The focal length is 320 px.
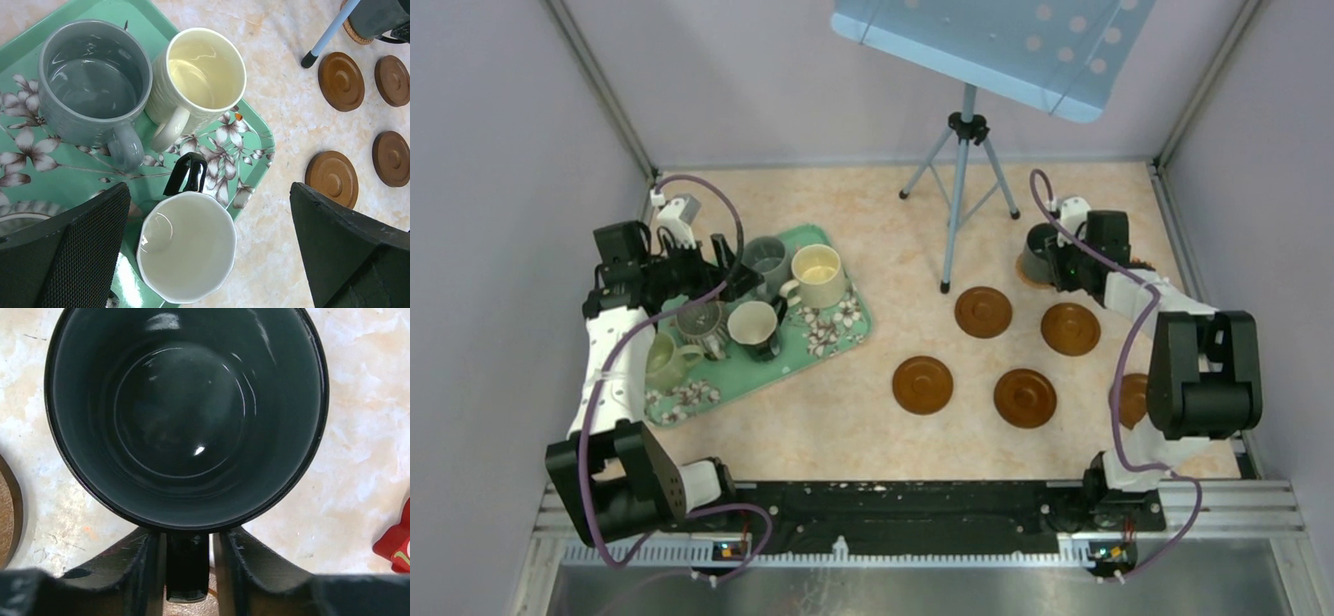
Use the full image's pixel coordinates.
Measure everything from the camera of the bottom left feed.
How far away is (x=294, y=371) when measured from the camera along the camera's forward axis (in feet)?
0.35

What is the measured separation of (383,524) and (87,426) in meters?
0.20

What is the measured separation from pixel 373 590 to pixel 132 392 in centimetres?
11.3

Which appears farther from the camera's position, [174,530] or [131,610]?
[174,530]

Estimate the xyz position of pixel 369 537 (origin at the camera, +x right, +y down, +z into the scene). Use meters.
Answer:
(0.110, 0.051, 0.215)

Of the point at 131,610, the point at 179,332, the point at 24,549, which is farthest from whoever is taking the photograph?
the point at 24,549

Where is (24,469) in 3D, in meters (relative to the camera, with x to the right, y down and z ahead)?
(-0.106, 0.004, 0.184)

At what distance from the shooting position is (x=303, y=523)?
0.683ft

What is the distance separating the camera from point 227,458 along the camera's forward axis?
13.2 centimetres

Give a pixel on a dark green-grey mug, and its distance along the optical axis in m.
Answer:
(185, 406), 0.131 m

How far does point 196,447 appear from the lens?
0.13 meters

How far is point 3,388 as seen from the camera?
180 mm

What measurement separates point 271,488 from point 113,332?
7.5 centimetres

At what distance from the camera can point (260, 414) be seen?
0.12 m

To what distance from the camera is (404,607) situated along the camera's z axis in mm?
32

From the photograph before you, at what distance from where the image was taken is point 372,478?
213mm

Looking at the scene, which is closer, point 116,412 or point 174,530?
point 174,530

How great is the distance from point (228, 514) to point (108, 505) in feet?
0.12
